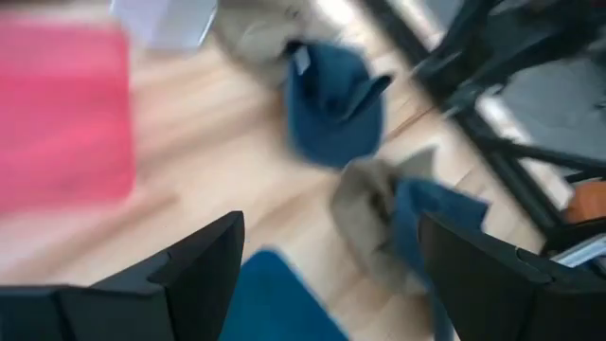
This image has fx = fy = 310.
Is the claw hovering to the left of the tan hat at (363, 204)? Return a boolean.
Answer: true
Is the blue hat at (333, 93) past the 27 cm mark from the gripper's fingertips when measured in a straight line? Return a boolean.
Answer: true
